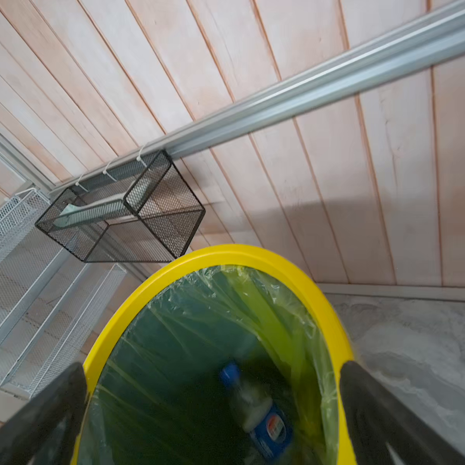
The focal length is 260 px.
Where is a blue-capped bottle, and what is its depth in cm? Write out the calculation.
Position in the image: (259, 417)
Endpoints: (238, 424), (272, 399)
Span in pixels = √((272 - 238)² + (424 - 399)²) = 42 px
Real span ≈ 5.7 cm
Depth = focal length · real span / span in pixels = 260 · 5.7 / 42 = 35.3 cm
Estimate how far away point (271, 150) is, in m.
0.392
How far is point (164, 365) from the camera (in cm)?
33.8
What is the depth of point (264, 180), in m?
0.437
